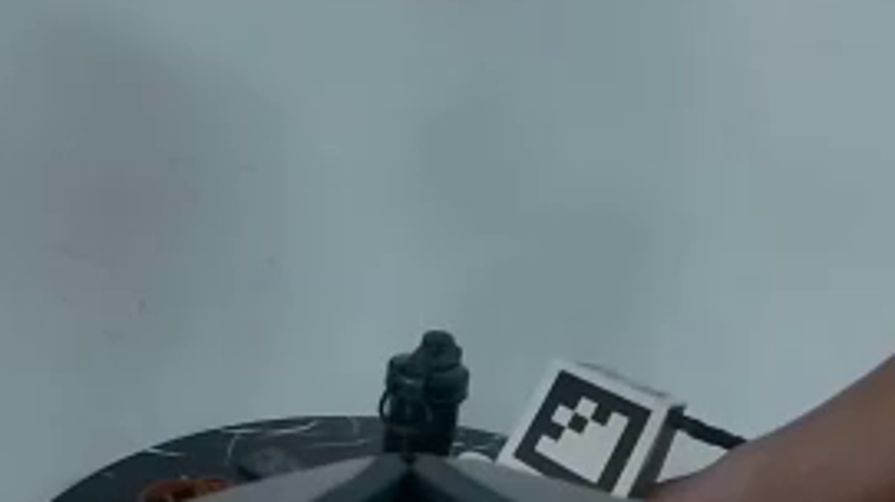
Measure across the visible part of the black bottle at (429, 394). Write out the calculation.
Real span ~ 8.7 cm
Edges: (381, 394), (467, 394)
Apparent span = 467 - 381 = 86 px
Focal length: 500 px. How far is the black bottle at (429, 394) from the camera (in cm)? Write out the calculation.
Distance from the camera = focal length * real span / apparent span = 500 * 8.7 / 86 = 50.6 cm
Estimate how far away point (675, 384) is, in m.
0.867
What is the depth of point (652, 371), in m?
0.888
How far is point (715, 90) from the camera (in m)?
0.858
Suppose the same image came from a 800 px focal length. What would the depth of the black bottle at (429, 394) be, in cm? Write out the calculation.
Distance from the camera = focal length * real span / apparent span = 800 * 8.7 / 86 = 80.9 cm
